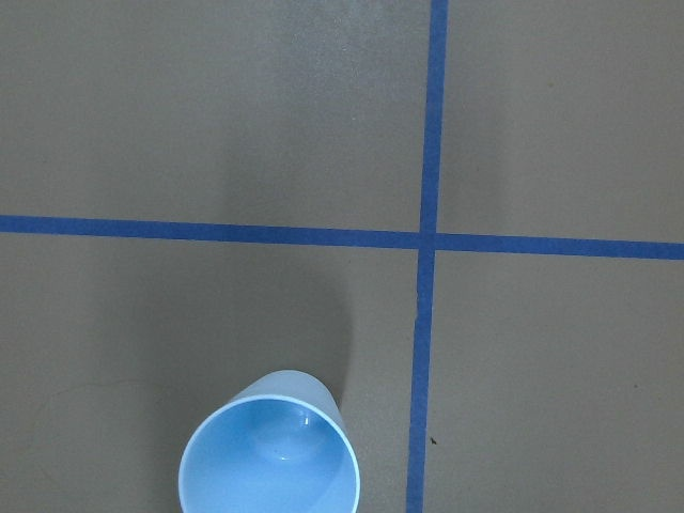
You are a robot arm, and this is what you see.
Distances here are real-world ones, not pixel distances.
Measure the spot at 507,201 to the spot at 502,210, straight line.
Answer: 0.6 cm
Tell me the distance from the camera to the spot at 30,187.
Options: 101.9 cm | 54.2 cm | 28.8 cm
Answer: 28.8 cm
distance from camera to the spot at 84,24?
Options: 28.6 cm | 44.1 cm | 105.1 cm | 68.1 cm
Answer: 28.6 cm
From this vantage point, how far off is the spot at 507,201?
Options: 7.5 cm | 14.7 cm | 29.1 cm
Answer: 29.1 cm
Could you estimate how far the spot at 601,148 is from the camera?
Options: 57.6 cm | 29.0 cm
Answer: 29.0 cm
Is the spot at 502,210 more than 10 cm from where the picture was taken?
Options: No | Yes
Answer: Yes
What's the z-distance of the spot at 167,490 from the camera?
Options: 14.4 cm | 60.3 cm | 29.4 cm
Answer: 29.4 cm
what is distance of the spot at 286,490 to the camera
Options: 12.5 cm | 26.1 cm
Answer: 26.1 cm
